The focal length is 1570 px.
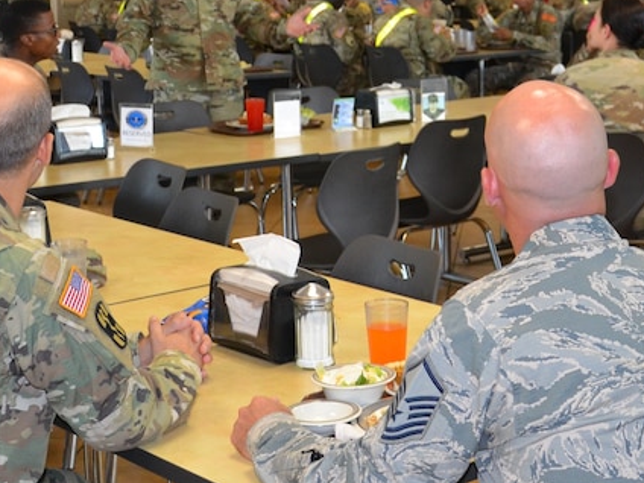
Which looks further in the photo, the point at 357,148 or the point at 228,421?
the point at 357,148

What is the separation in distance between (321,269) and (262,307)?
2.06 metres

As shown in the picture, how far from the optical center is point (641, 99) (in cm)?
512

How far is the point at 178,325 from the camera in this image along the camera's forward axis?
2669mm

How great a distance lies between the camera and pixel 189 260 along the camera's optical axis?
3.56 metres

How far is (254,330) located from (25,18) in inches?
105

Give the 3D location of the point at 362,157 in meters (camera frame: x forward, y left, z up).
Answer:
(4.79, -0.12, 0.26)

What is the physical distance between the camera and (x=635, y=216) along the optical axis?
5127 millimetres

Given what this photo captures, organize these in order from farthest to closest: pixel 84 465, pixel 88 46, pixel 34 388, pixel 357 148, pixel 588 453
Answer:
pixel 88 46
pixel 357 148
pixel 84 465
pixel 34 388
pixel 588 453

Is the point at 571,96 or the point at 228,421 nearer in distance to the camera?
the point at 571,96

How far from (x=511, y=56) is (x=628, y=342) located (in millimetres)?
8743

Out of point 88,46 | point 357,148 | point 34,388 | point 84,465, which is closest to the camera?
point 34,388

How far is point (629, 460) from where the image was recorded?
1.81m

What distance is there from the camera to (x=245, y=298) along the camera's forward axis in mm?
2711

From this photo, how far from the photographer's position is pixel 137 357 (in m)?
2.58

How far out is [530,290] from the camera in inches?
73.0

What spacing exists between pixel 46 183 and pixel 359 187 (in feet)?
3.05

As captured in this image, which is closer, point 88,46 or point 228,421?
point 228,421

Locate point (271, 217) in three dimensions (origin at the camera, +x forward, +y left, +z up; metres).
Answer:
(7.73, 0.25, 0.12)

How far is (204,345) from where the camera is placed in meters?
2.65

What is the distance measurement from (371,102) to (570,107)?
3852mm

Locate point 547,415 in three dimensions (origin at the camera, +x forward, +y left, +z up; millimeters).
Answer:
(1824, -264, -204)

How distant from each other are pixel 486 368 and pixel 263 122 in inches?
152
